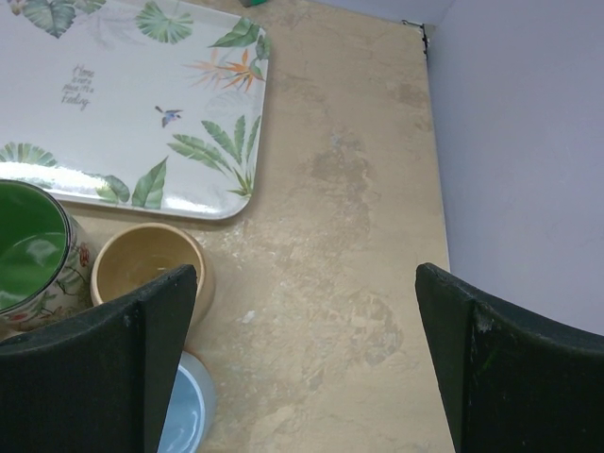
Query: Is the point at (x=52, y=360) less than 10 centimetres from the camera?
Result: yep
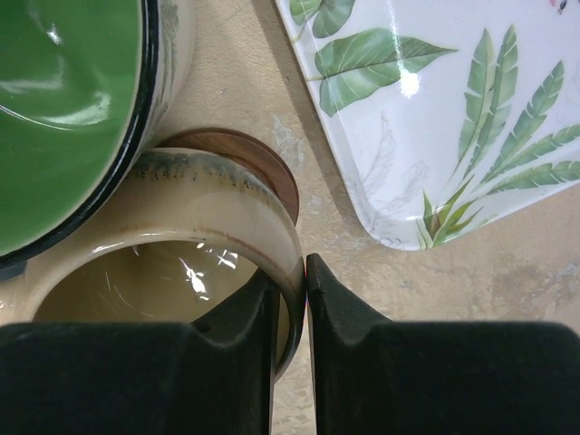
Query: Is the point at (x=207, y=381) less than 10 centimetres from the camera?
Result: yep
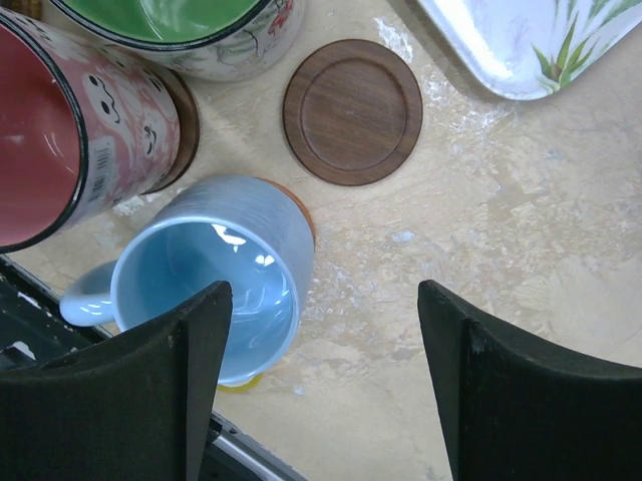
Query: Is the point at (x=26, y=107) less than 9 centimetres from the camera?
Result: nope
